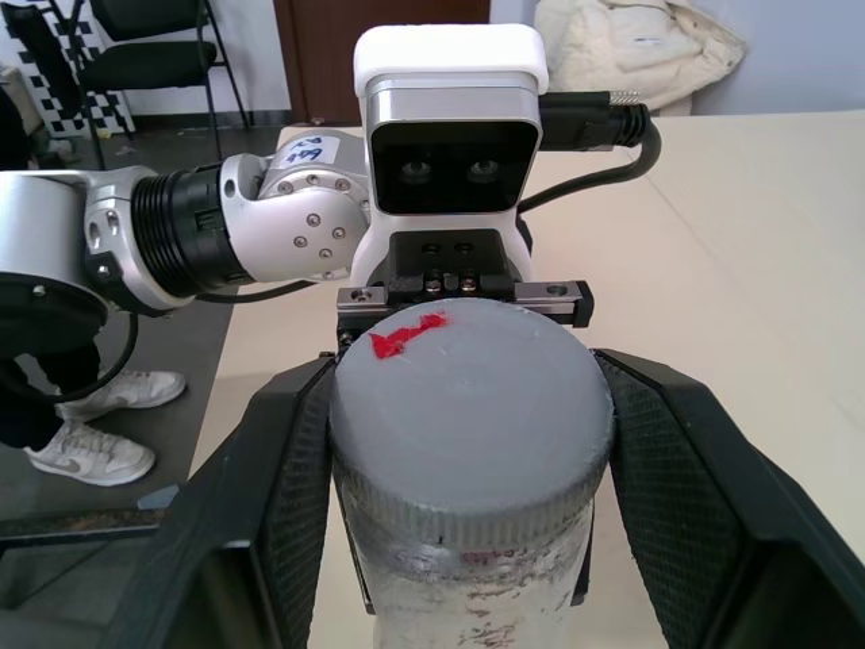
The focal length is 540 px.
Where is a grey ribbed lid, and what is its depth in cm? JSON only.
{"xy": [473, 436], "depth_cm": 8.3}
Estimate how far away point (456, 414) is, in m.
0.086
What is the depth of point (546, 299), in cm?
15.2
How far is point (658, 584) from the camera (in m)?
0.075
